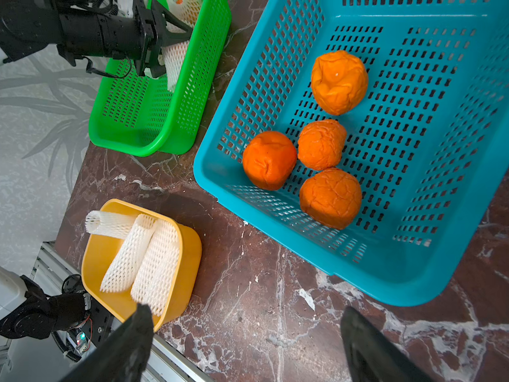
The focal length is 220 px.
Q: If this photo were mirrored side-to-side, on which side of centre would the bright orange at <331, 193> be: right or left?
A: Left.
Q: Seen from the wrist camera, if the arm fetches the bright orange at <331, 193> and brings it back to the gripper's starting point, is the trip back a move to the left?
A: Yes.
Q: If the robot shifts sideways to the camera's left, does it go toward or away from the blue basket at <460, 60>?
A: Away from.
